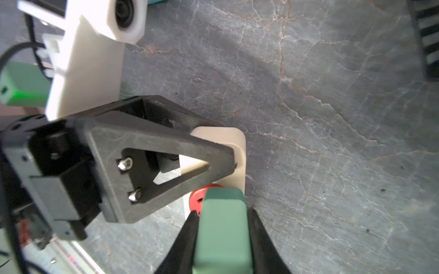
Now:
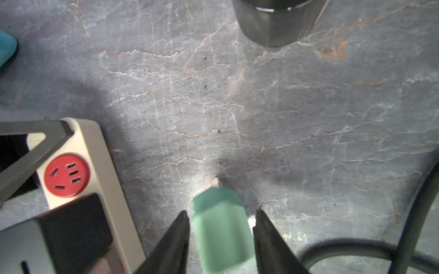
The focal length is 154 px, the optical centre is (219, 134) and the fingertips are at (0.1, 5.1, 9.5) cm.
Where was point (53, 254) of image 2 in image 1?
out of view
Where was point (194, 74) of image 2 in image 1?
[379, 172]
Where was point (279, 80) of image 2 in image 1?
out of view
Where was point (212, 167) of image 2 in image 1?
[338, 249]
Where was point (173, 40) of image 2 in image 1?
[381, 127]
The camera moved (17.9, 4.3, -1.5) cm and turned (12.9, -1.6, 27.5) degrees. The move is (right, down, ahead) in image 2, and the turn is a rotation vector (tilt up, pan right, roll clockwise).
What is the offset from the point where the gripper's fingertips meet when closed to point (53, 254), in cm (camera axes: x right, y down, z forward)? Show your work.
Match in image 1: out of view, so can't triangulate
Depth ≈ 9.6 cm
Right of the camera ≈ -10.4 cm
Down from the camera ≈ 7.0 cm
Offset = (right, down, depth) - fingertips = (-10.4, 7.0, 9.6) - (0.1, 5.1, 9.5) = (-10.5, 1.9, 0.1) cm
Between the fingers? no
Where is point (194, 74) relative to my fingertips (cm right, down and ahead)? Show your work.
Match in image 1: (379, 172)
Lens distortion: small
Corrected for the turn = (379, 172) rotated by (-12.9, 1.6, -27.5) degrees = (400, 125)
Parallax in x = 400 - 194 = 206 px
Pixels from centre = 400 - 219 = 181 px
Depth = (focal length · move right - pixels from centre · move ahead) / parallax = (154 · 17.9 - 181 · (-1.5)) / 206 = (2756.6 - (-271.5)) / 206 = 3028.1 / 206 = 14.7 cm
Right of the camera ≈ -2.4 cm
Down from the camera ≈ -5.3 cm
Offset = (right, down, depth) - fingertips = (-2.4, -5.3, 14.7) - (0.1, 5.1, 9.5) = (-2.5, -10.4, 5.2) cm
Between the fingers? no
